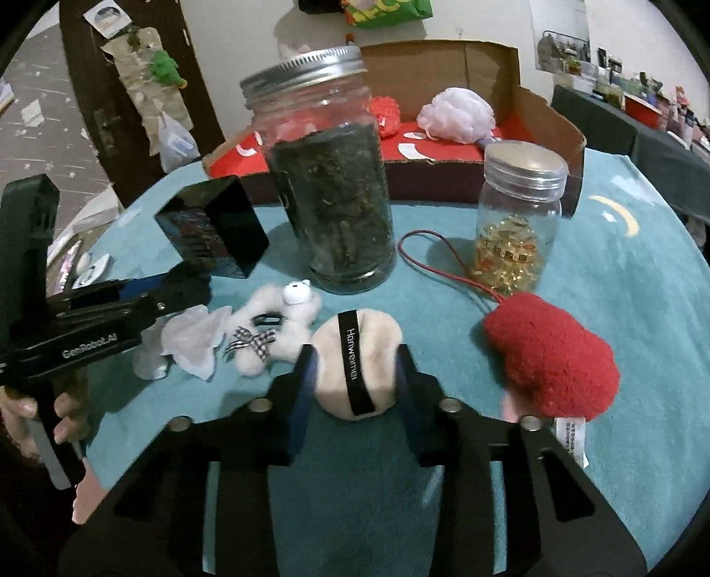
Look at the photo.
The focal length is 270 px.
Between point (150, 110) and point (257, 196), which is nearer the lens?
point (257, 196)
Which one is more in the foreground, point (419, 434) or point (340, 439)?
point (419, 434)
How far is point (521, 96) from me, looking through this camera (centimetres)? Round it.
24 centimeters
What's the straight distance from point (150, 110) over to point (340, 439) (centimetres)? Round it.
152 centimeters
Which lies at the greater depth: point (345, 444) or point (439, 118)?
point (439, 118)
